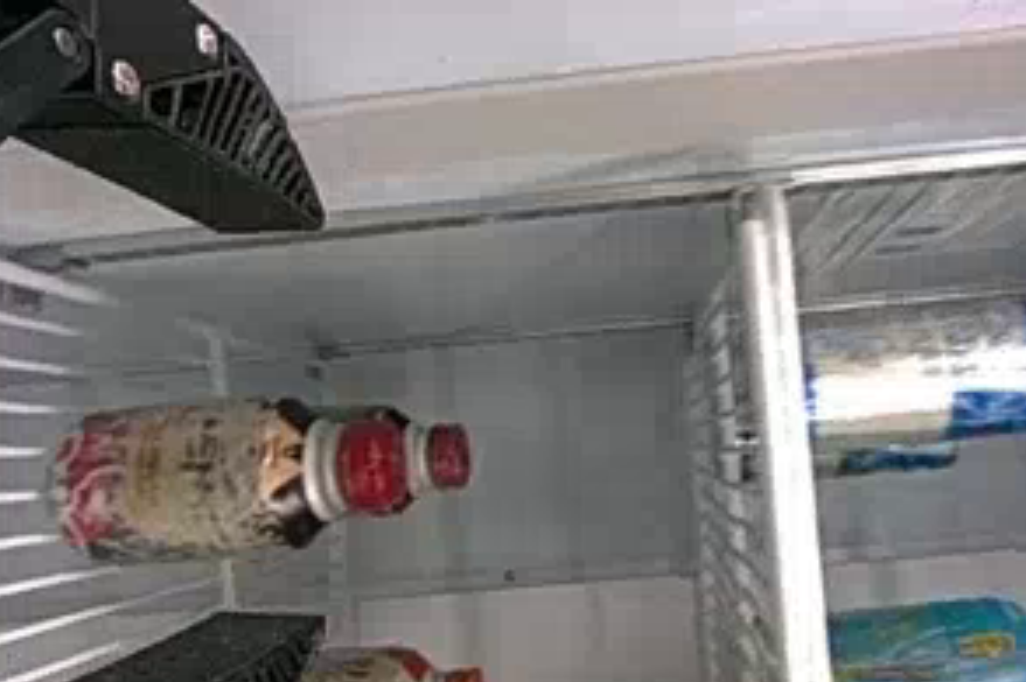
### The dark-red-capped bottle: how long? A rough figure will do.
About 14 centimetres.

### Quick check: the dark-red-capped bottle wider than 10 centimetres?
No.

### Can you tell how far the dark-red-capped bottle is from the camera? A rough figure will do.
About 28 centimetres.

